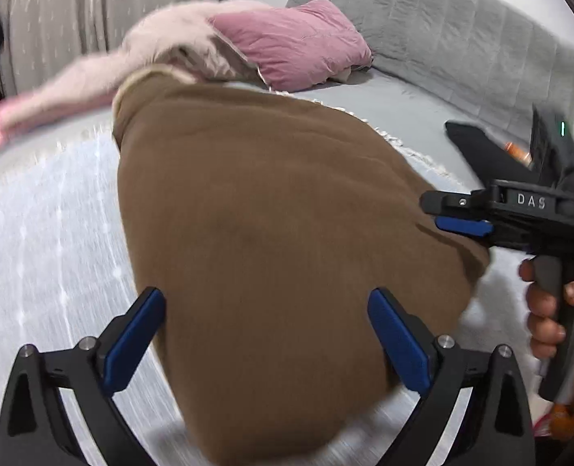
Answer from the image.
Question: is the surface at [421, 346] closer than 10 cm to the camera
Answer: yes

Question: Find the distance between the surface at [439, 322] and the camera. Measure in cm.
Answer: Roughly 12.2 cm from the viewpoint.

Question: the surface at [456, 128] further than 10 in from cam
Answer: yes

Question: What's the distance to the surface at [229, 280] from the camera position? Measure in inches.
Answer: That's 4.5 in.

